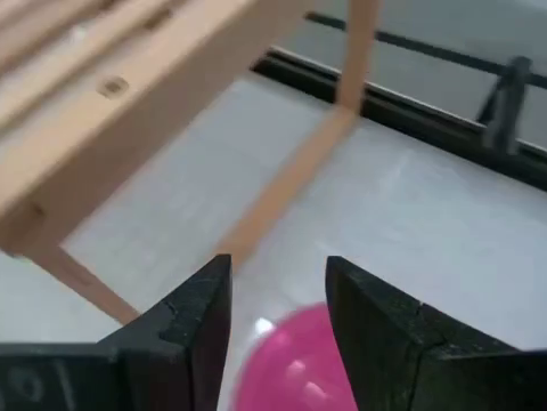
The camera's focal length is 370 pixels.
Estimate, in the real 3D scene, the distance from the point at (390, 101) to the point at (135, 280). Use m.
0.264

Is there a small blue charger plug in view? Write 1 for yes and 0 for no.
0

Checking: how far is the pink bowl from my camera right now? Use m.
0.230

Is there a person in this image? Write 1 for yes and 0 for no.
0

